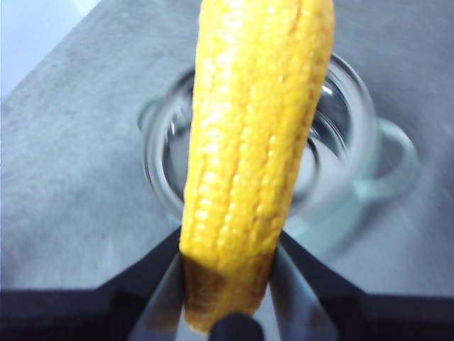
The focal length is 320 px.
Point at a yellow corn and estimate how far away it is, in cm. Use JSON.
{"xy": [264, 51], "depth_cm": 8.2}
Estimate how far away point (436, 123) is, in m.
0.412
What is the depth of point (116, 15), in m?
0.772
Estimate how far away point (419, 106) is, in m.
0.431
